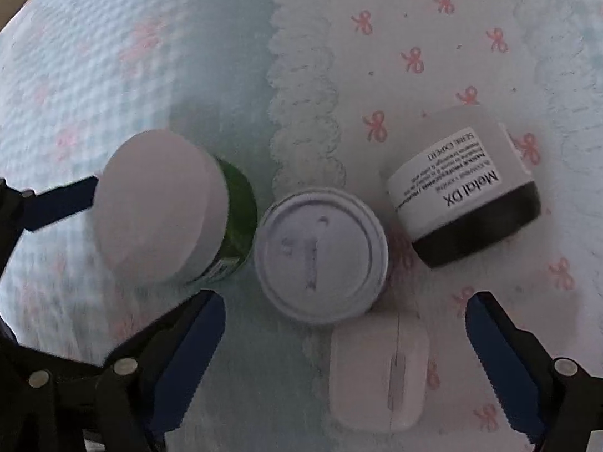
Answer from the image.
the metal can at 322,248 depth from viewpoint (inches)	4.8
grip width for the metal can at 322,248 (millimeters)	51
